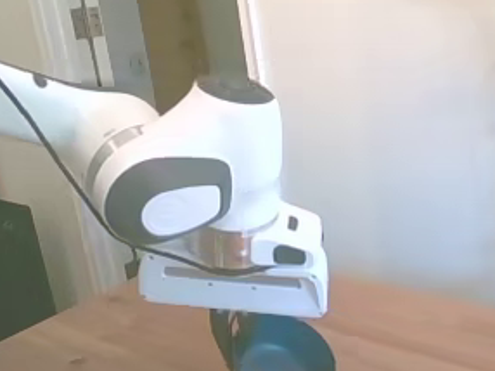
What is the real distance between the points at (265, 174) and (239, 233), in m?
0.063
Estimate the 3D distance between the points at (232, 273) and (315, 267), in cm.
8.2
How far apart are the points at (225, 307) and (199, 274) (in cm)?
4.8
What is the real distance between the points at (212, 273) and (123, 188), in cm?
18.2
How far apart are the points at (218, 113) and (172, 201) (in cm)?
8.3
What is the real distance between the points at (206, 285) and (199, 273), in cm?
1.5
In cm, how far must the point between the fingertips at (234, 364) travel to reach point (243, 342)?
5.0
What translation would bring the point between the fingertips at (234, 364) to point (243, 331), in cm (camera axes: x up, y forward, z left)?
4.7, -4.2, -1.4
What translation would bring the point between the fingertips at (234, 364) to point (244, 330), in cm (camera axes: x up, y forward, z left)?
5.0, -4.3, -1.6
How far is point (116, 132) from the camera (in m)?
0.585
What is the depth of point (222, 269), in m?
0.674
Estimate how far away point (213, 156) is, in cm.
58.1
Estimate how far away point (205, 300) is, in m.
0.713
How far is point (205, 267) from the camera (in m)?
0.695
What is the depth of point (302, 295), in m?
0.699
